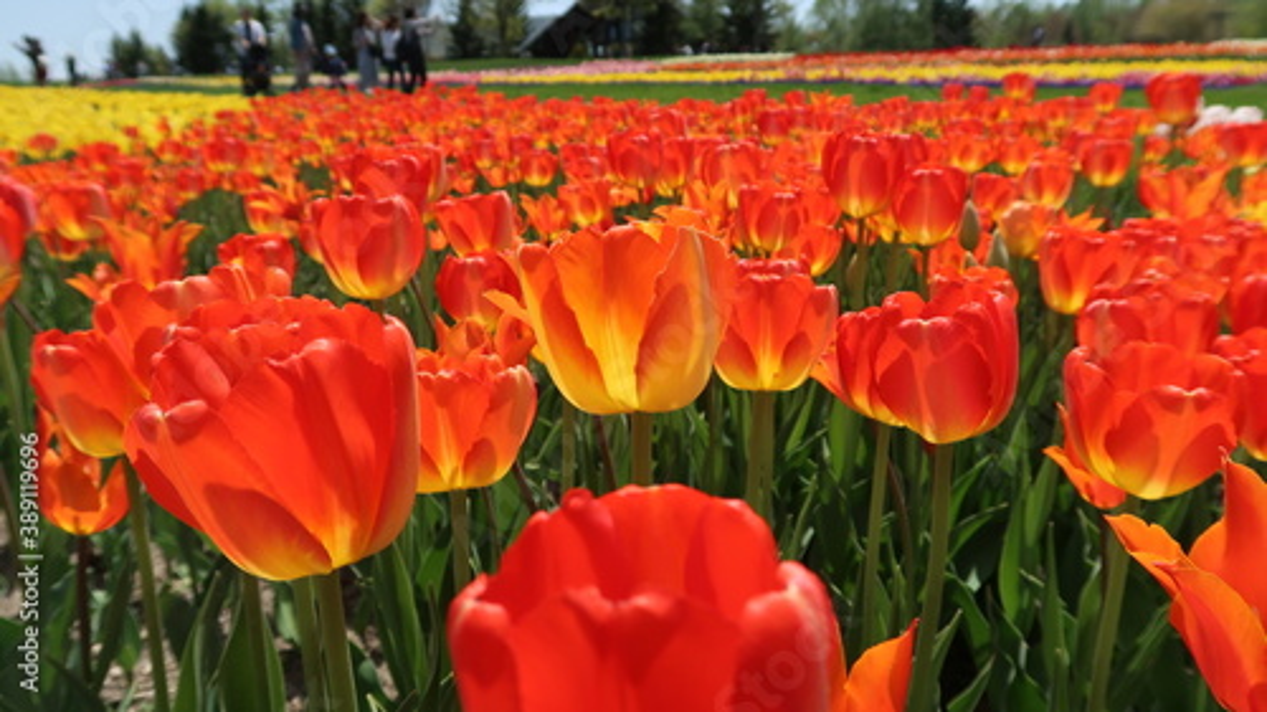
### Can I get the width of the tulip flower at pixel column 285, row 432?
0.071 m

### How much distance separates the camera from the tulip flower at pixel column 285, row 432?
0.395 m

